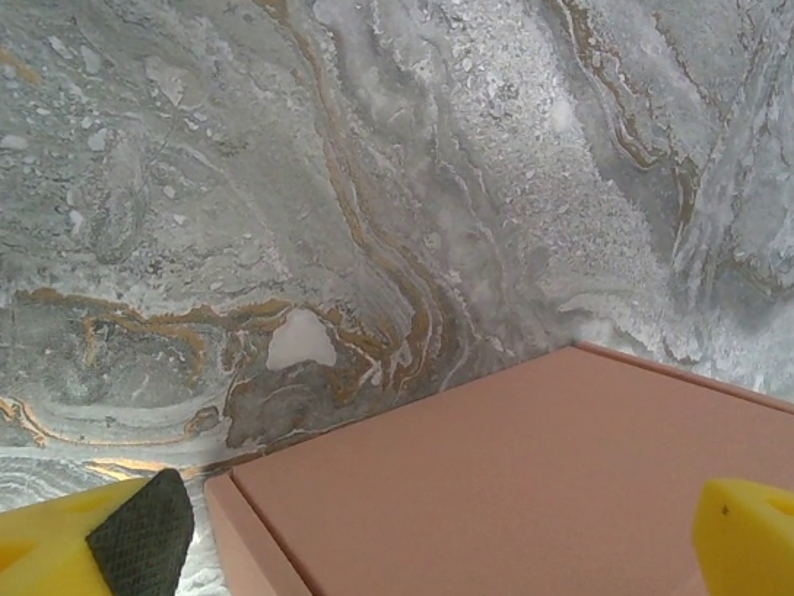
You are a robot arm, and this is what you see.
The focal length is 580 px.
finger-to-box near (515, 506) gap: 47 millimeters
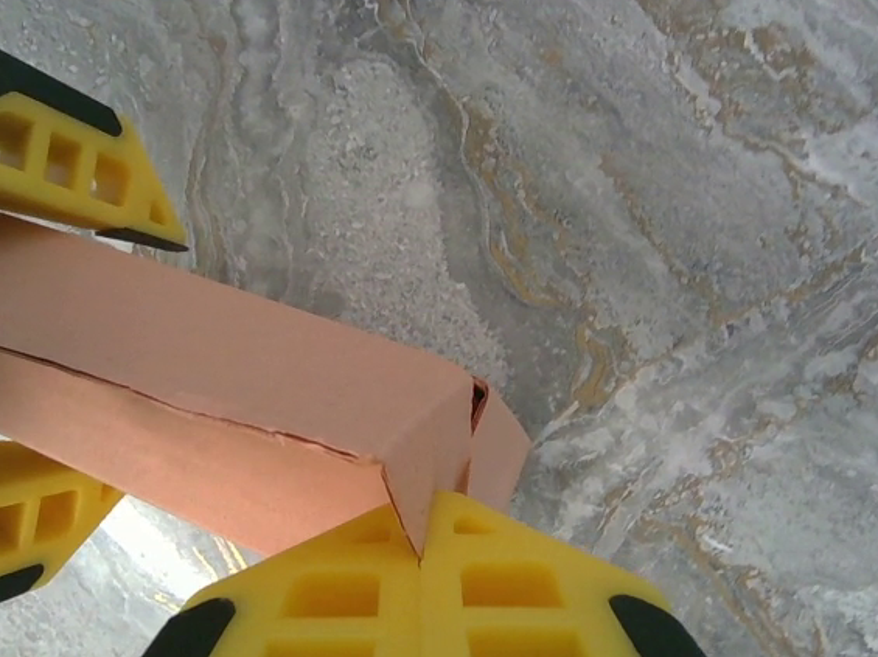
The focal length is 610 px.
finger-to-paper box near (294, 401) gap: 29 millimeters
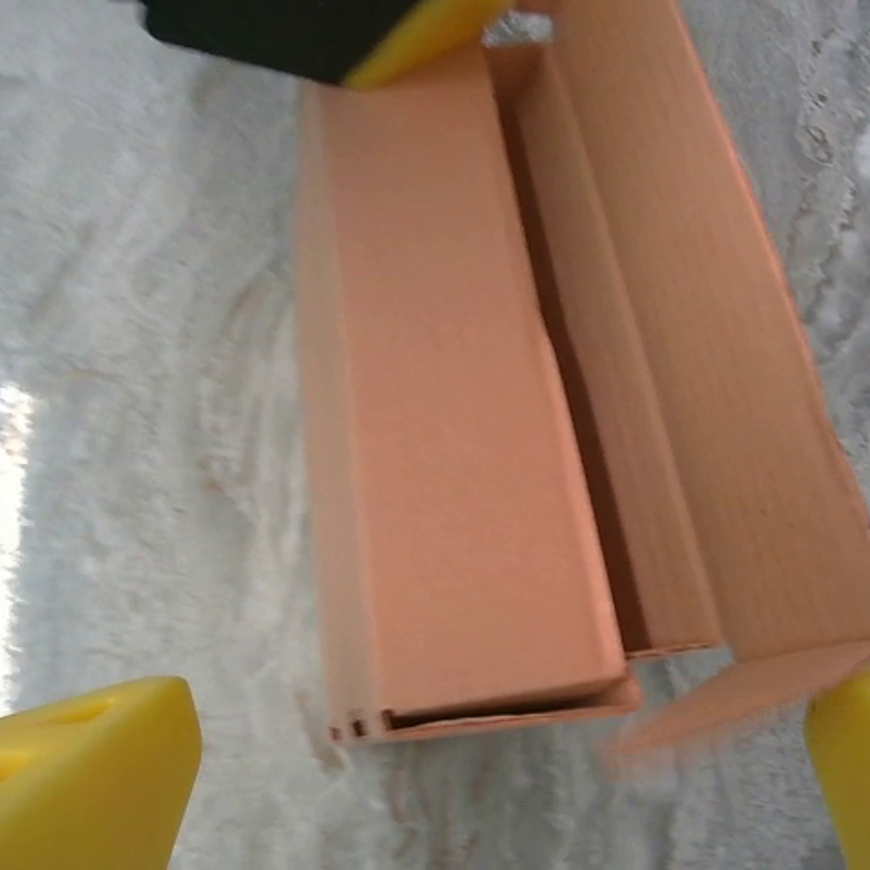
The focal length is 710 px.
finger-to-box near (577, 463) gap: 44 millimeters
